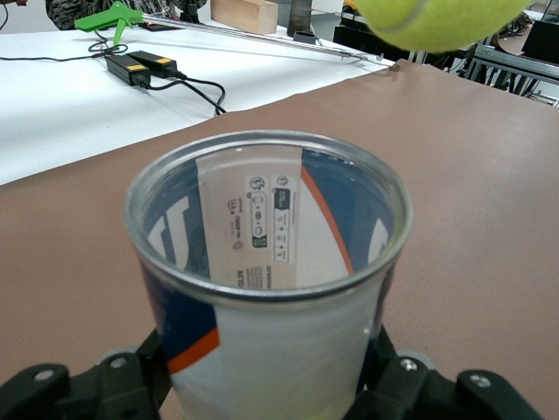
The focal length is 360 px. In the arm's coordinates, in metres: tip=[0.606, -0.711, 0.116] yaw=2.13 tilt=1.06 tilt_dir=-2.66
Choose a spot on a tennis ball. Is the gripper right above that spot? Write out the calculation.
Tennis ball: at (419, 15)
Going straight down, the gripper lands: below the picture
Gap right in the picture ≈ 0.048 m
Gap up in the picture ≈ 0.069 m
Picture right, in the arm's axes = (cos(yaw), sin(yaw)) = (cos(2.13), sin(2.13)) = (-0.531, 0.848)
Picture up, in the arm's axes = (-sin(yaw), cos(yaw)) = (-0.848, -0.531)
Move = gap right * picture right + gap up * picture up = 0.048 * (-0.531, 0.848) + 0.069 * (-0.848, -0.531) = (-0.084, 0.004) m
New position = tip + move = (0.606, -0.711) + (-0.084, 0.004) = (0.522, -0.707) m
Length of the move = sqrt((-0.084)^2 + 0.004^2) = 0.084 m
Lined up (within 0.02 m)? 0.084 >= 0.02, so no
